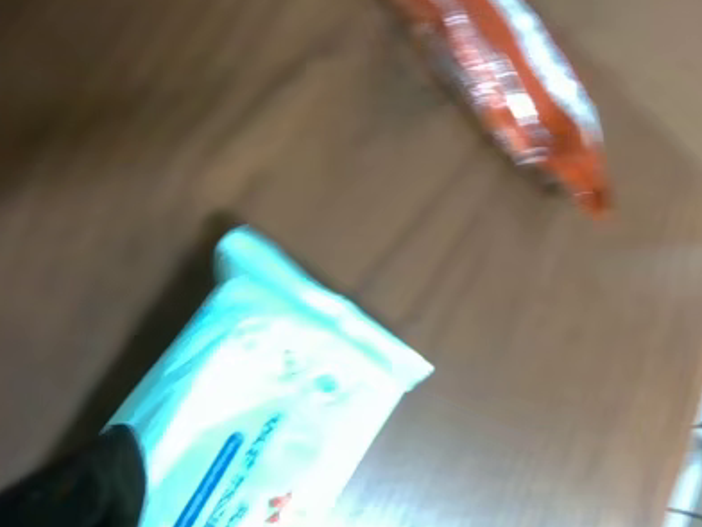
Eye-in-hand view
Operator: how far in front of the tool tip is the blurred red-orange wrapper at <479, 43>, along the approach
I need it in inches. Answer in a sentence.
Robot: For the fingertips to be even with the blurred red-orange wrapper at <479, 43>, the arm must advance 7.6 inches.
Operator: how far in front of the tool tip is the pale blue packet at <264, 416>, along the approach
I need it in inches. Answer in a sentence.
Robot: For the fingertips to be even with the pale blue packet at <264, 416>, the arm must advance 3.2 inches.
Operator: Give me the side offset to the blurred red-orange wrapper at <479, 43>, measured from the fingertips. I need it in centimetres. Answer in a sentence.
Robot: To be in line with the blurred red-orange wrapper at <479, 43>, the fingertips should slide 2.6 centimetres right.
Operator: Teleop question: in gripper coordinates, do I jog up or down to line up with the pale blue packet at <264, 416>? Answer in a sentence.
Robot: In the gripper frame, the vertical direction toward the pale blue packet at <264, 416> is down.
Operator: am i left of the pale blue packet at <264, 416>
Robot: no
